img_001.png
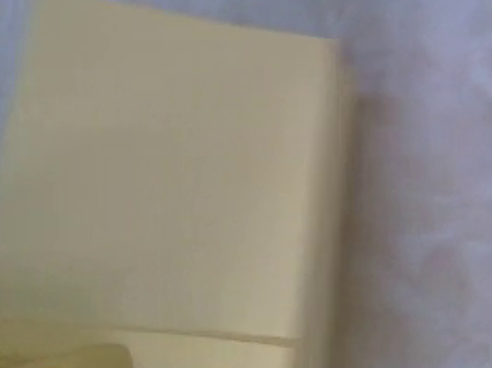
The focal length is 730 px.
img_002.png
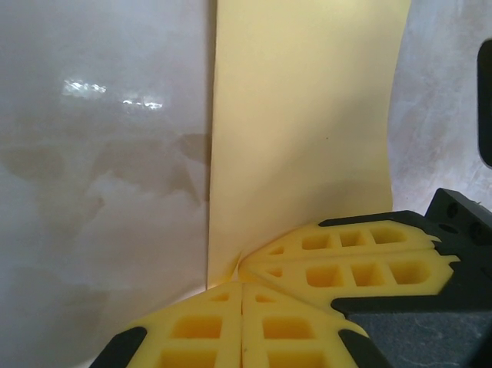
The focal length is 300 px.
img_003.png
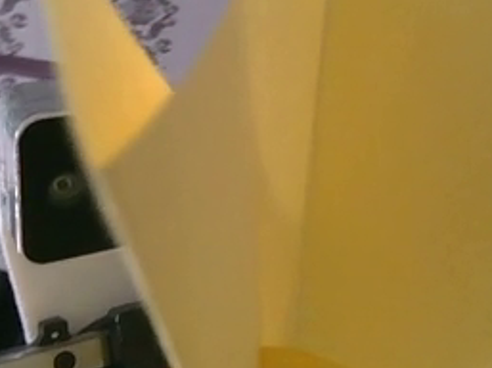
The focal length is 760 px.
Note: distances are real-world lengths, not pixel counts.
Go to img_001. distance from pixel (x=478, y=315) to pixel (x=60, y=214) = 5 in
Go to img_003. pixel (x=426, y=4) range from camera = 7 in
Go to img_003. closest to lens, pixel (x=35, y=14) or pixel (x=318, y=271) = pixel (x=318, y=271)
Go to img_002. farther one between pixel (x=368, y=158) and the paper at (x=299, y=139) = pixel (x=368, y=158)
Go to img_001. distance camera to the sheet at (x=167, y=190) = 9 in
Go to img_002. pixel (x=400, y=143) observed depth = 6 in
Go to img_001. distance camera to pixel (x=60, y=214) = 9 in
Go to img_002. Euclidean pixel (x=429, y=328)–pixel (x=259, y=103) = 3 in
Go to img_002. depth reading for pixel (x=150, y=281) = 3 in
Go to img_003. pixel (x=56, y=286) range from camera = 8 in
